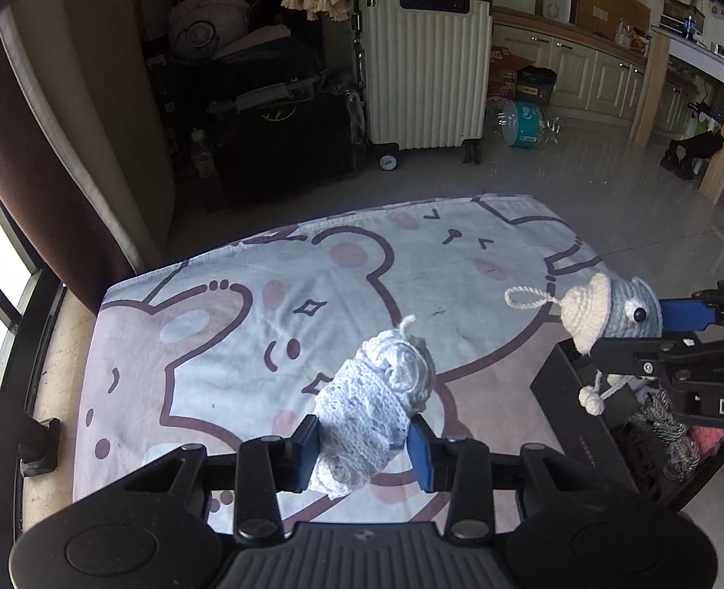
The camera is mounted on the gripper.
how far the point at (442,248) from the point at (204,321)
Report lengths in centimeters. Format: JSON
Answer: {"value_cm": 30.7}
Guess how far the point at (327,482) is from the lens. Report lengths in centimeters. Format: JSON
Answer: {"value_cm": 13.2}
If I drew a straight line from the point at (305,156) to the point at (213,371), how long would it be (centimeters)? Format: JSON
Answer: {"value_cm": 65.2}
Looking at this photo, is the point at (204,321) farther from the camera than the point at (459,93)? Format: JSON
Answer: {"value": false}
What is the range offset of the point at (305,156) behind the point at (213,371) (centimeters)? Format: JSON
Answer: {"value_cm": 50.0}
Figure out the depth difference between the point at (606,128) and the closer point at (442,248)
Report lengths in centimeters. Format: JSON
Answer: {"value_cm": 108.1}
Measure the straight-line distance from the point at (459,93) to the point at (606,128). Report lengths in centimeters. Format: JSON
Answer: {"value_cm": 135.7}
